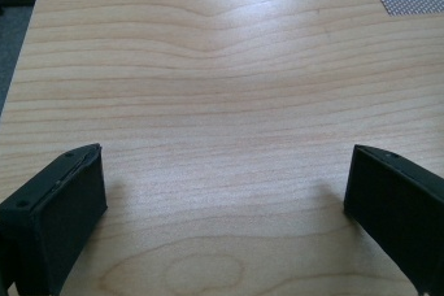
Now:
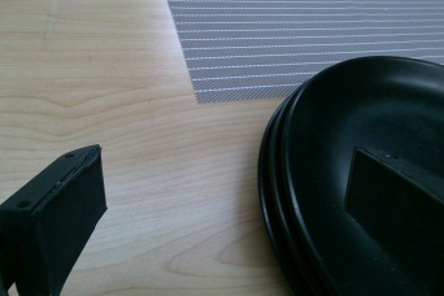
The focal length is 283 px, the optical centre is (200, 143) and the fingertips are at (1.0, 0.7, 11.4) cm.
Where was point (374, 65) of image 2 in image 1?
out of view
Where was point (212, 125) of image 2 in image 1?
[418, 43]
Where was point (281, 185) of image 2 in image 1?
out of view
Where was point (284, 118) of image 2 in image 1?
out of view
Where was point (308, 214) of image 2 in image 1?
out of view
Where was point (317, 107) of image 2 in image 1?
out of view
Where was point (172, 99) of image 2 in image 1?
[349, 8]
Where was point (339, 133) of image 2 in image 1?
out of view
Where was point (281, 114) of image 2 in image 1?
out of view
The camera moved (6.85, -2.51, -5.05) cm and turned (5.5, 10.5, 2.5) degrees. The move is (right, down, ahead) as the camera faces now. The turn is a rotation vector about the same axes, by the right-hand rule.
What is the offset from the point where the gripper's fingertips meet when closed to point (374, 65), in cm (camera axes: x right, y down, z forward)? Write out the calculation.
Match in image 1: out of view, so can't triangulate
Depth ≈ 19.9 cm
Right of the camera ≈ 12.4 cm
Down from the camera ≈ -5.5 cm
Offset = (right, down, depth) - fingertips = (12.4, -5.5, 19.9) - (1.0, 0.7, 11.4) = (11.4, -6.2, 8.5) cm
Would closing now pinch that exact spot? no
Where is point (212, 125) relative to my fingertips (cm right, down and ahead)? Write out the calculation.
Match in image 1: (418, 43)
Lens distortion: small
Without the rotation = (418, 43) rotated by (-5.5, -10.5, -2.5) degrees = (337, 75)
Shift in x = 337 - 212 = 125 px
Pixels from centre = 337 - 200 = 137 px
Depth = (focal length * move right - pixels from centre * move ahead) / shift = (283 * 6.85 - 137 * (-5.05)) / 125 = (1938.55 - (-691.85)) / 125 = 2630.4 / 125 = 21.0 cm
Right of the camera = (x - centre x) * depth / focal length = (212 - 200) * 21.0 / 283 = 0.9 cm
Down from the camera = (y - centre y) * depth / focal length = (125 - 143) * 21.0 / 283 = -1.3 cm
Offset = (right, down, depth) - fingertips = (0.9, -1.3, 21.0) - (1.0, 0.7, 11.4) = (-0.1, -2.0, 9.6) cm
Would closing now pinch that exact spot? no
